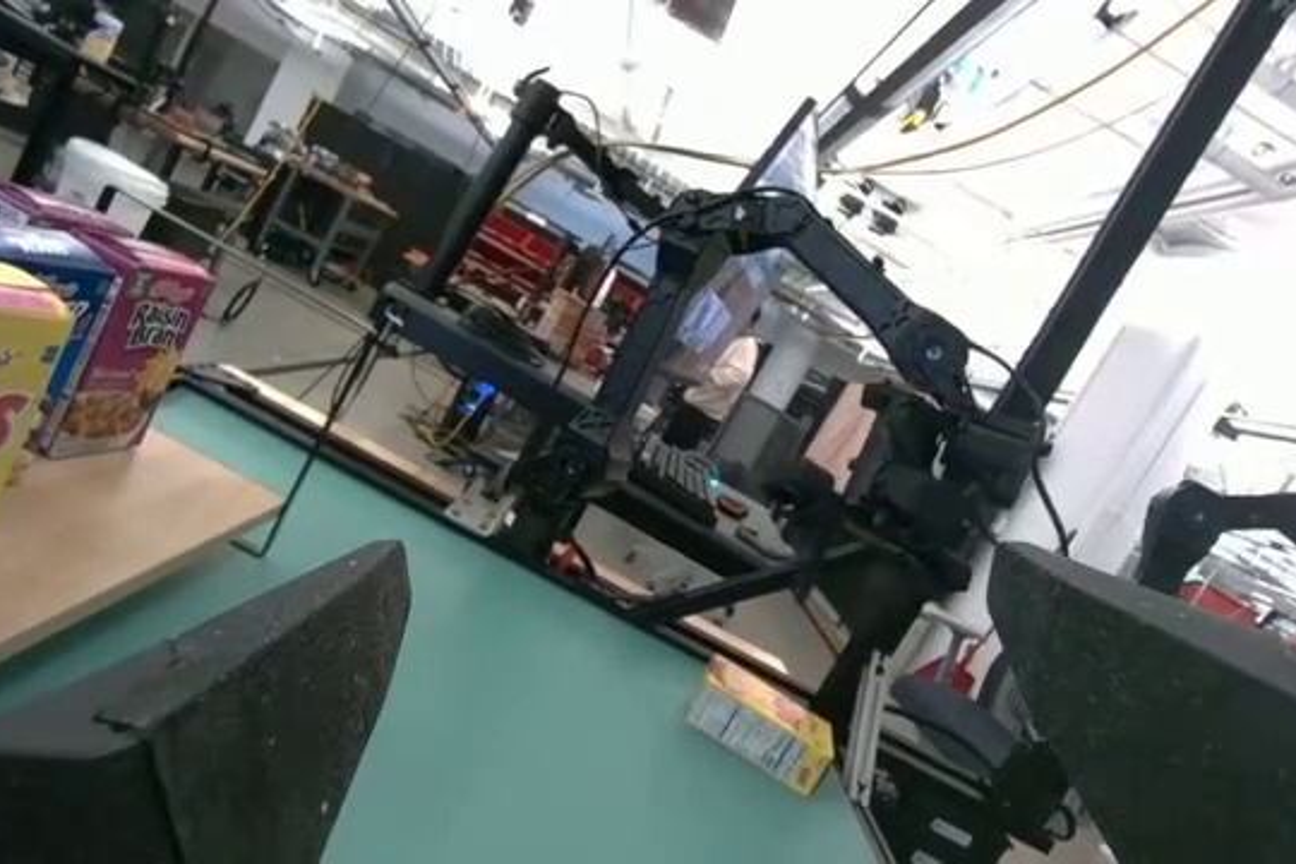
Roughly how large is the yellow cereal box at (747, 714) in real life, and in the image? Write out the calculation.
Actual span ≈ 11.6 cm
Endpoints: (704, 687), (827, 766)
Span in the image = √((827 - 704)² + (766 - 687)²) = 146 px
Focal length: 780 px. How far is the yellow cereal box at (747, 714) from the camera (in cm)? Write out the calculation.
Distance = focal length × actual span / span in the image = 780 × 11.6 / 146 = 62.0 cm
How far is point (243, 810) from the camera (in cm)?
7.0
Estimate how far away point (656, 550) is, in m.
1.172
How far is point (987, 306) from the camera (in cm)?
446.2
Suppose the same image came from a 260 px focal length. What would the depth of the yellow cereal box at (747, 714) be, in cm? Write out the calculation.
Distance = focal length × actual span / span in the image = 260 × 11.6 / 146 = 20.7 cm
